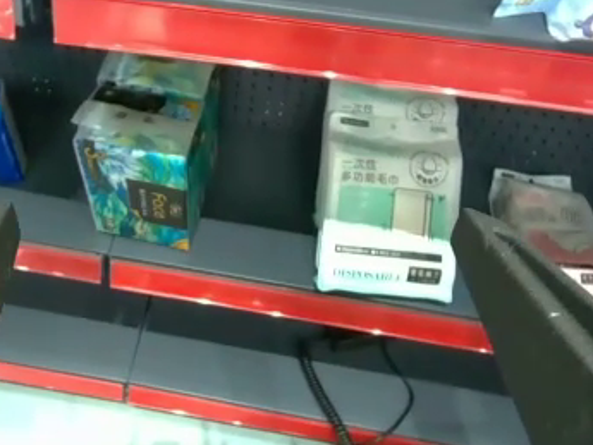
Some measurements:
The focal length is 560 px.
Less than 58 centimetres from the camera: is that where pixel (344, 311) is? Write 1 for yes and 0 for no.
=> 0
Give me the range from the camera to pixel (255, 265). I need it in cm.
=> 77.3 centimetres.
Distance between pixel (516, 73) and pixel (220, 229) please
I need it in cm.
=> 45.7 centimetres.
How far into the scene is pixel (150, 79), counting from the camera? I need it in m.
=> 0.671 metres.
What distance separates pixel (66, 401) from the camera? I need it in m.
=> 1.131 metres.
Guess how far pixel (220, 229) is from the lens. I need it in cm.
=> 79.9 centimetres.
